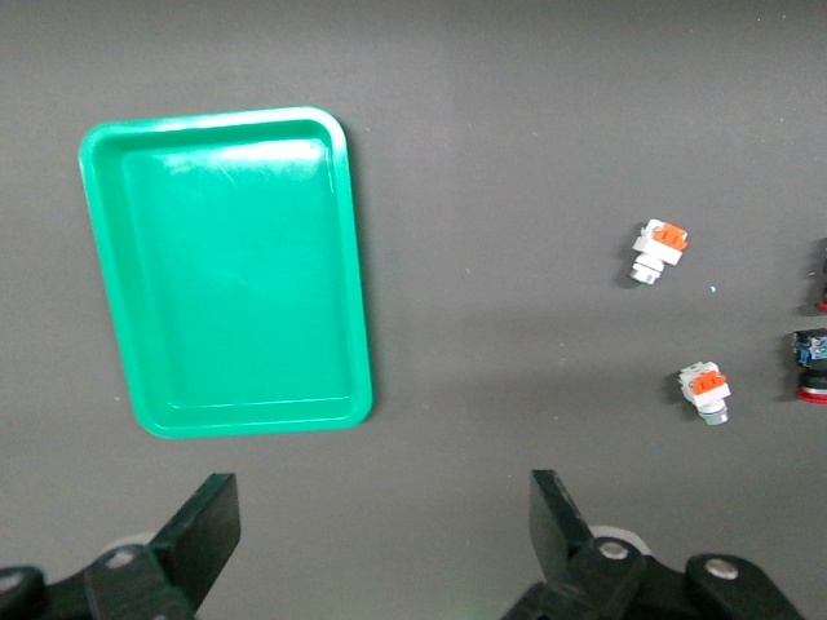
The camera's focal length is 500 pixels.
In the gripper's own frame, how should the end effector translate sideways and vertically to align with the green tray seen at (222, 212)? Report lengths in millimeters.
Left by 193 mm, up by 138 mm
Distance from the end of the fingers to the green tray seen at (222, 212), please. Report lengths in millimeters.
Roughly 440 mm
